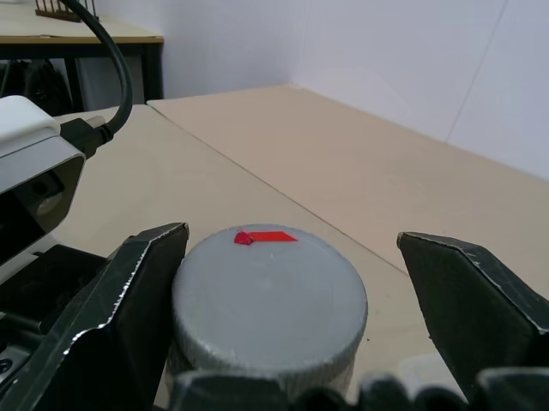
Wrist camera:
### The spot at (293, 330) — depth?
6.9 cm.

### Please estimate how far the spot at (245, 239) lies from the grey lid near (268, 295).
1.9 cm.

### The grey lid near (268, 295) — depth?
7.3 cm.

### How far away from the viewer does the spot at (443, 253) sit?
7.9 cm.

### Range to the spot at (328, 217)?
38.9 cm.

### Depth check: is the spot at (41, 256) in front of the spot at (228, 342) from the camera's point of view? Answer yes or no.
No.

